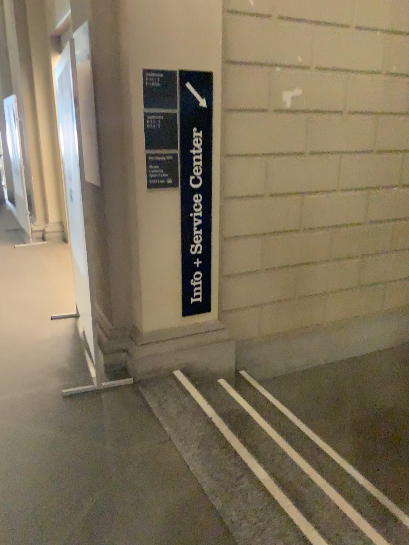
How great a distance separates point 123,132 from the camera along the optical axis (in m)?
2.64

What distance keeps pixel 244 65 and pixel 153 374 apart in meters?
2.04

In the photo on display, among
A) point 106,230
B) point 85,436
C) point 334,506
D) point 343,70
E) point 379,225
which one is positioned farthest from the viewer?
point 379,225

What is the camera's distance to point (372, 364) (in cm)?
388

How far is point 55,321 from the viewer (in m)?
3.72

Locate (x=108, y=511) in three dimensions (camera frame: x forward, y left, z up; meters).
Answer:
(1.87, 0.40, -0.99)

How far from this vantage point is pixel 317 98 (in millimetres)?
3168

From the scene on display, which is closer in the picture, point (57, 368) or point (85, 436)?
point (85, 436)

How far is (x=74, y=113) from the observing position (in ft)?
7.53

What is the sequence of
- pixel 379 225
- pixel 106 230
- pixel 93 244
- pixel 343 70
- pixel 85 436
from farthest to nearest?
pixel 379 225, pixel 343 70, pixel 106 230, pixel 93 244, pixel 85 436

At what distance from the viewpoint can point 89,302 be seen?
2.74 m

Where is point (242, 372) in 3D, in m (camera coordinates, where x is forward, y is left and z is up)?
(3.44, -0.28, -0.77)

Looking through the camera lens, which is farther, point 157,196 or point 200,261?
point 200,261

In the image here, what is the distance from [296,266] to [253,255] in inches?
16.4

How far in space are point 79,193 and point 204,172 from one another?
0.79 m

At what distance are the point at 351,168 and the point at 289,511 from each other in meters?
2.51

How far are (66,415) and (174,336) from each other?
82 cm

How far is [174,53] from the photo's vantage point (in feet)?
8.25

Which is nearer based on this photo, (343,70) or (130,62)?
(130,62)

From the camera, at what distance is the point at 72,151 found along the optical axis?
235 centimetres

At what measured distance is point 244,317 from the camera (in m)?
3.41

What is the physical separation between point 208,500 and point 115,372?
1.20 meters

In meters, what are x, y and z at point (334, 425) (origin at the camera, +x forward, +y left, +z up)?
(3.04, -0.86, -1.04)
